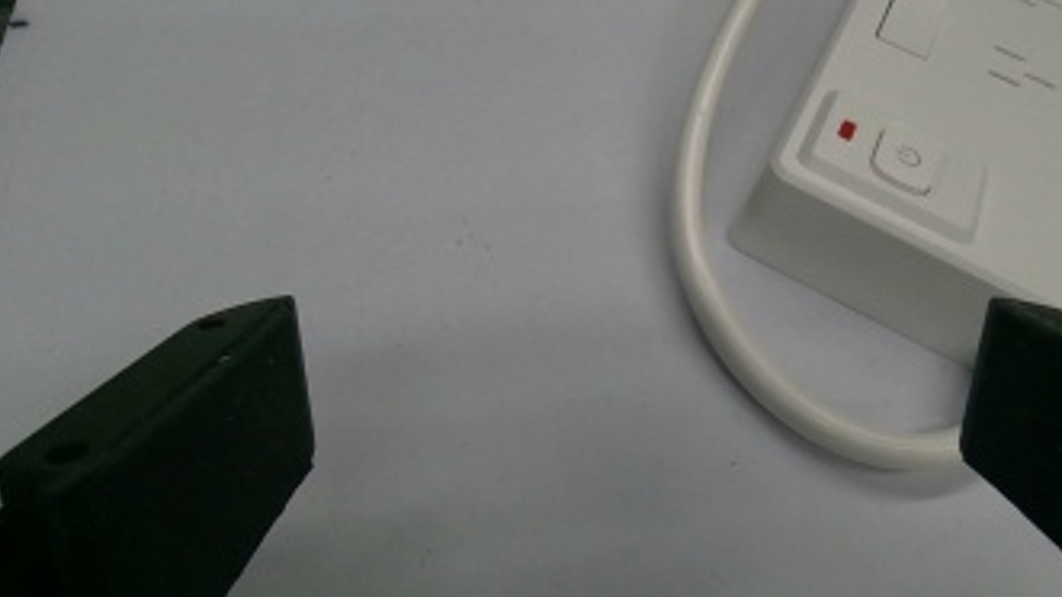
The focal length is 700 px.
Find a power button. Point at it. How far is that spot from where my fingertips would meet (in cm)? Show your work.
Where the fingertips would meet: pixel (653, 358), depth ≈ 11.2 cm
Power button: pixel (909, 152), depth ≈ 14.7 cm
Forward = object depth - fingertip depth = 14.7 - 11.2 = 3.5 cm
Right of the fingertips ≈ 5.8 cm
Down from the fingertips ≈ -4.2 cm
Distance = sqrt(forward^2 + right^2 + down^2) = sqrt(3.5^2 + 5.8^2 + (-4.2)^2) = 8.0 cm
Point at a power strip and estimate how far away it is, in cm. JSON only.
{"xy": [960, 187], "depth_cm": 14.5}
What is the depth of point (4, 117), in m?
0.144
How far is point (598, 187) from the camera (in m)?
0.163
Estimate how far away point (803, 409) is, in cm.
13.1
